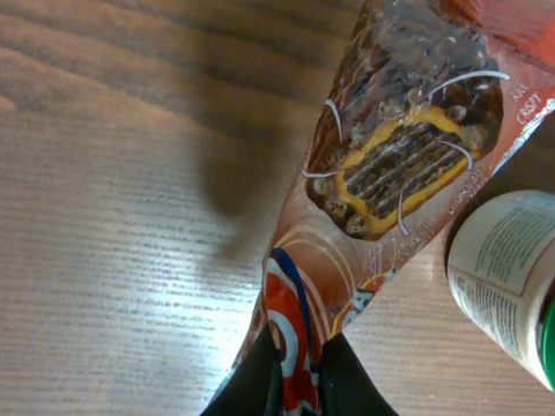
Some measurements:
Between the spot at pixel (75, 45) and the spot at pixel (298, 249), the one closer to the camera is the spot at pixel (298, 249).
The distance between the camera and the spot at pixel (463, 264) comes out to 16 cm.
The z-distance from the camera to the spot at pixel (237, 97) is 15 cm.
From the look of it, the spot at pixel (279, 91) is 15 cm from the camera.
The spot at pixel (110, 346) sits 17 cm from the camera.
